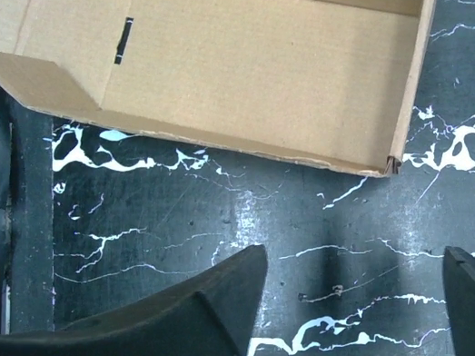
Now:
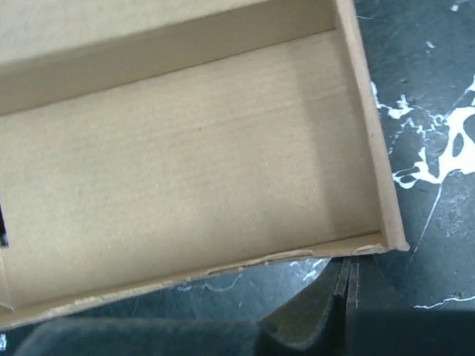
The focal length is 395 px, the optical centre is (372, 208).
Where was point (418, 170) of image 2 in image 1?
[426, 157]
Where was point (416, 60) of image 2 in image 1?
[446, 86]
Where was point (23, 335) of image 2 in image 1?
[80, 188]
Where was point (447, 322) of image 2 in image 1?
on the gripper
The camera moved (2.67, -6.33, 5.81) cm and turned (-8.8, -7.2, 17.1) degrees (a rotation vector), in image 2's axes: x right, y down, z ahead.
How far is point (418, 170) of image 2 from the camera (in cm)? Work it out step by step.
Match in image 1: (426, 157)
Lens distortion: small
Without the rotation = (426, 157) rotated by (8.8, 7.2, -17.1) degrees = (452, 70)
Disparity in y = 70 - 170 = -100 px
Pixels from centre = 70 - 208 = -138 px
Depth = (focal length × move down - pixels from centre × move ahead) / disparity = (395 × (-6.33) - (-138) × 5.81) / (-100) = (-2500.35 - (-801.78)) / (-100) = -1698.57 / (-100) = 17.0 cm
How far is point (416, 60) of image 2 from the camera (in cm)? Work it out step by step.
Match in image 1: (446, 86)
Lens distortion: small
Without the rotation = (446, 86) rotated by (8.8, 7.2, -17.1) degrees = (452, -14)
Disparity in y = -14 - 60 = -74 px
Pixels from centre = -14 - 208 = -222 px
Depth = (focal length × move down - pixels from centre × move ahead) / disparity = (395 × (-6.33) - (-222) × 5.81) / (-74) = (-2500.35 - (-1289.82)) / (-74) = -1210.53 / (-74) = 16.4 cm
